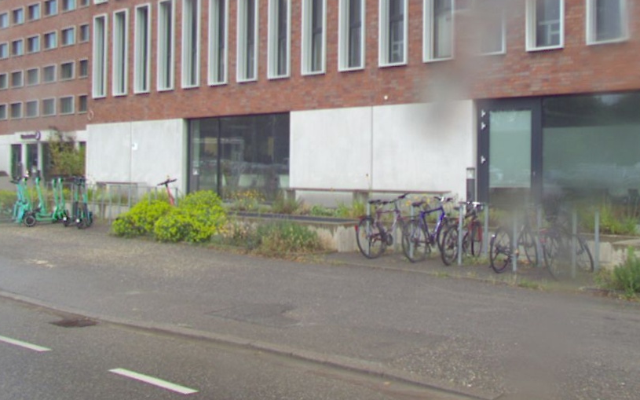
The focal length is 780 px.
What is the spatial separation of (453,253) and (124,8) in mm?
18337

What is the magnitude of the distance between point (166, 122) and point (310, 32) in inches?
266

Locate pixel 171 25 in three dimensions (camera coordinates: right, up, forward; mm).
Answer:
(-4998, 5724, 26089)

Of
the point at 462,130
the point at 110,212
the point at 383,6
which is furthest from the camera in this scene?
the point at 110,212

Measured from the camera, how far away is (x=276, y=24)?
22.3 meters

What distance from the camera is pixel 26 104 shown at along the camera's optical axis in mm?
74793

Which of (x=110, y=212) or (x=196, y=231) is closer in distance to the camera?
(x=196, y=231)

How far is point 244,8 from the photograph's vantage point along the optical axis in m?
23.1

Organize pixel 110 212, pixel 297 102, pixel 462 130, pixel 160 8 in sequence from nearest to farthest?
pixel 462 130 → pixel 297 102 → pixel 110 212 → pixel 160 8

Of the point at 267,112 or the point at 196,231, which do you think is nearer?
the point at 196,231

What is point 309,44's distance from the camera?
70.0 ft

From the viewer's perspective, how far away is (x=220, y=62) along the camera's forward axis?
955 inches

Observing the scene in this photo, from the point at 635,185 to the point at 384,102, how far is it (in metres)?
6.39

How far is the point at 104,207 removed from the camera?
75.6ft

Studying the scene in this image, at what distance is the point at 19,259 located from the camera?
587 inches

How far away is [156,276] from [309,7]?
11.1 metres

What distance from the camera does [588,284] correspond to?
36.8 ft

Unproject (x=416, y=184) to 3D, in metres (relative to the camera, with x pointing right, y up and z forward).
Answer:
(2.30, 0.38, 18.73)

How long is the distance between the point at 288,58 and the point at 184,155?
215 inches

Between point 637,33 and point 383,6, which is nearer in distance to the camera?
point 637,33

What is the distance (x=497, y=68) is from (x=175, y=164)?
11.9m

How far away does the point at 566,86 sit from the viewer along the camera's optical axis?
16090 mm

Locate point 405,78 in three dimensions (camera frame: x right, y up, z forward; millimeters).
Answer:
(2084, 2886, 18895)
